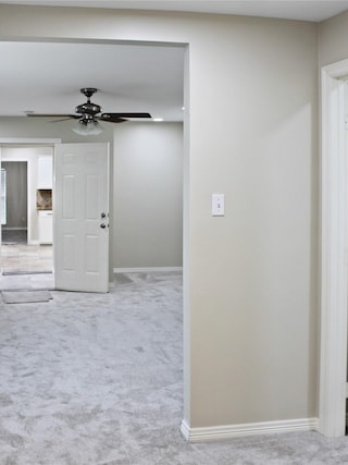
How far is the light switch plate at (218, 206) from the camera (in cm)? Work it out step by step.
Endpoints: (218, 193), (218, 216)
Actual span ~ 12.5 cm
Apparent span = 216 - 193 = 23 px
Focal length ~ 600 px
Depth = focal length * actual span / apparent span = 600 * 12.5 / 23 = 326.1 cm
